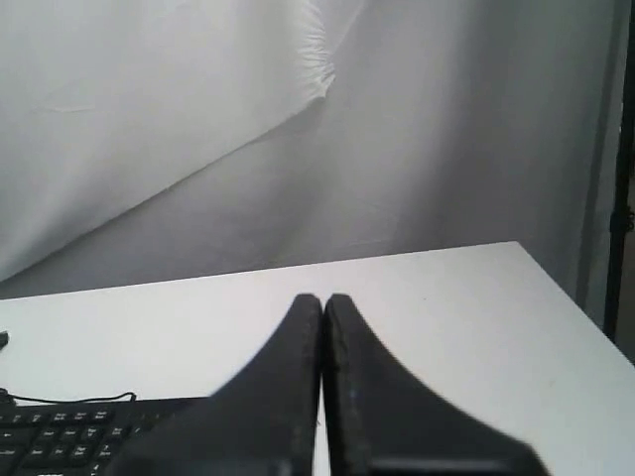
The remaining forward travel before the fingers are even with the keyboard located at (69, 438) is 0.208 m.
Taken left-right from the claw, the keyboard located at (69, 438) is located 0.195 m left.
On the wrist cam picture, the keyboard located at (69, 438) is away from where the fingers aim, vertically, by 0.227 m down.
